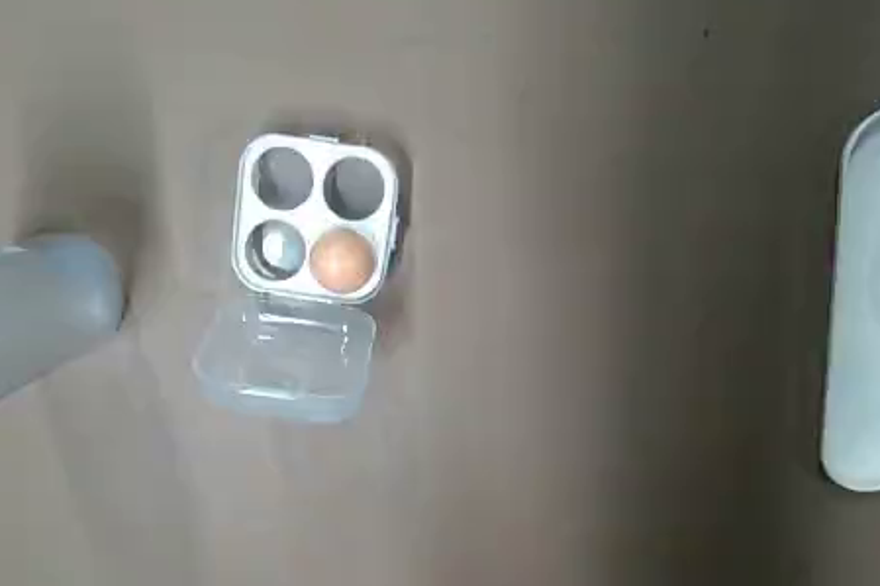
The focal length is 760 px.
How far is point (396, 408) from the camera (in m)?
0.566
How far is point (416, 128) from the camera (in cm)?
51.0
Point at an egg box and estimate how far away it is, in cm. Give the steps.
Pixel: (287, 349)
Edge pixels: (231, 262), (377, 293)
Size in the image = sqrt((377 - 231)^2 + (293 - 262)^2) = 149 px
Actual size ≈ 10.0 cm
Distance from the camera = focal length * actual size / size in the image = 760 * 10.0 / 149 = 51.0 cm
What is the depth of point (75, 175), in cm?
53.0
